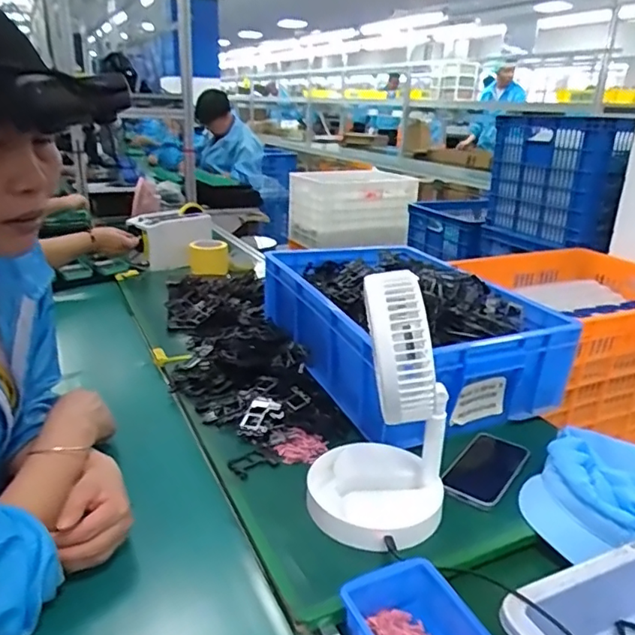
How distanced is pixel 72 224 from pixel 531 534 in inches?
71.63

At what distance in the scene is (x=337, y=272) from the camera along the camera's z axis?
44.50 inches

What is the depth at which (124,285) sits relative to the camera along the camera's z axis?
1.455 m

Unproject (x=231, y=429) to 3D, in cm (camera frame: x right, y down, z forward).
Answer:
(-12.3, 16.0, 80.1)

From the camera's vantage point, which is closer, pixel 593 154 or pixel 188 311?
pixel 188 311

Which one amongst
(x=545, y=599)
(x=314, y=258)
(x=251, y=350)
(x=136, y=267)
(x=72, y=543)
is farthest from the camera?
(x=136, y=267)

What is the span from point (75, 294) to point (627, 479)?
122.8cm

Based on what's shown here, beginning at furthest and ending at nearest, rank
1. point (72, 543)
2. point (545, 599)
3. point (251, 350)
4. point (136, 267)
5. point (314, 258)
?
point (136, 267), point (314, 258), point (251, 350), point (72, 543), point (545, 599)

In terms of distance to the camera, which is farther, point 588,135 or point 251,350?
point 588,135

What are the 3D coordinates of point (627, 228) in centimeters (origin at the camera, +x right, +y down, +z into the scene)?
(85.0, -24.4, 153.9)

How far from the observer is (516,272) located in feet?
5.235

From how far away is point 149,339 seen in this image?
3.958 ft

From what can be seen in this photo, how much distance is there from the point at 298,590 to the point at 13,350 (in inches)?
15.74

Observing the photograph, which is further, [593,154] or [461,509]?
[593,154]

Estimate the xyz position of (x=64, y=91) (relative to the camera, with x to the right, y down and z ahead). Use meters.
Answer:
(-0.183, -0.163, 0.404)

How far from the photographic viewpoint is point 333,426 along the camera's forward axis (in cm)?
79.7

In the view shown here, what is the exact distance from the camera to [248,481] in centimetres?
71.1

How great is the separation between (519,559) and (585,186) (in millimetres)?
1271

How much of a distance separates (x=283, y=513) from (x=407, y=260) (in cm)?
52.6

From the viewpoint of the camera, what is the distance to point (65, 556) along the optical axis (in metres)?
0.547

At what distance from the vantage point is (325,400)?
2.817 ft

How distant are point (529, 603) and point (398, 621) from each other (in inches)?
5.11

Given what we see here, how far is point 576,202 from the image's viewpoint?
64.41 inches
